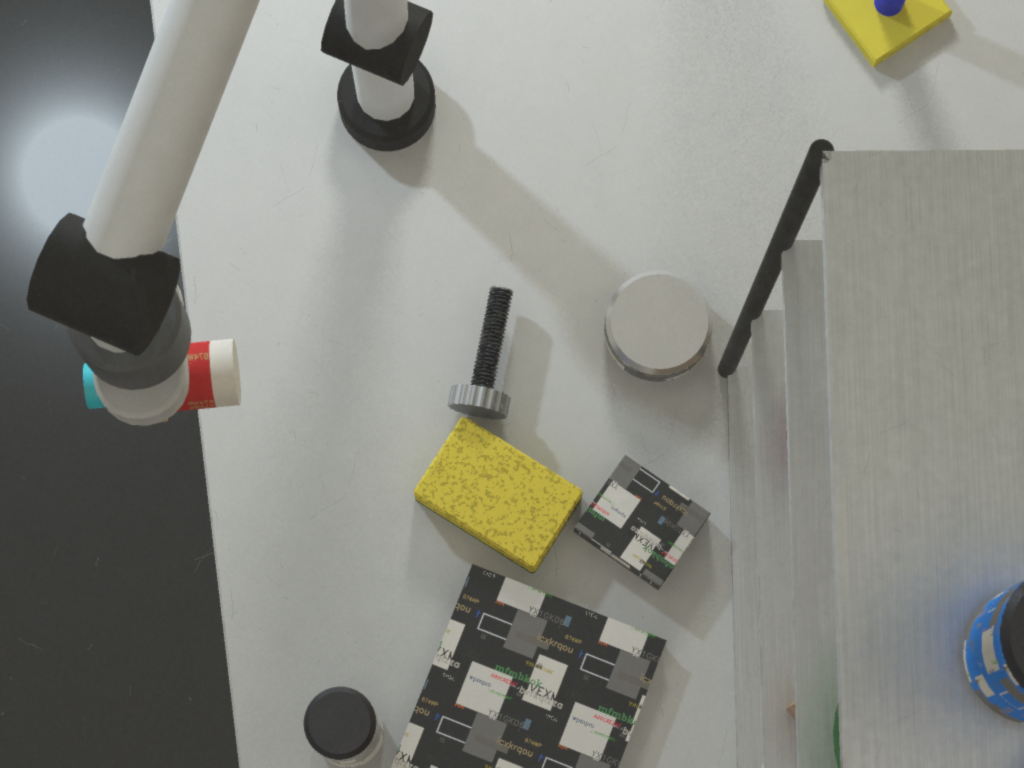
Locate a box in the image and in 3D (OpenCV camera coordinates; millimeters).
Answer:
(641,522), at (101, 108, 1945)

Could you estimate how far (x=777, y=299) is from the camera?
2.01 m

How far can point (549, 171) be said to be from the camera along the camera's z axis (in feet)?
6.66

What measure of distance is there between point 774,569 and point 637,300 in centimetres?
30.5

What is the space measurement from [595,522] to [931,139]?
42.5 centimetres

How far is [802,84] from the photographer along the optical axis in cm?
204.6

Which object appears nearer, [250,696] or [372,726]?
[372,726]

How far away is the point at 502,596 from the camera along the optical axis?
6.380 feet

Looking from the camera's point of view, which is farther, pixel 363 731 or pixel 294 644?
pixel 294 644

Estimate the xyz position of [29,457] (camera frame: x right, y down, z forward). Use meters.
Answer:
(-0.538, 0.082, 2.778)

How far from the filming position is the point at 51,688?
272.7 centimetres

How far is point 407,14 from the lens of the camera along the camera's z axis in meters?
1.82

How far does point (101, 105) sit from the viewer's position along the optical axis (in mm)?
2860

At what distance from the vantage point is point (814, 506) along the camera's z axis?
5.139 feet

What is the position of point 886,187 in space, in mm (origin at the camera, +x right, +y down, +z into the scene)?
(211, -111, 1403)

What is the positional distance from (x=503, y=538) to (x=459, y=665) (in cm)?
10.4

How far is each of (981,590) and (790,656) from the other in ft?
1.31

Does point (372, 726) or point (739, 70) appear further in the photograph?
point (739, 70)
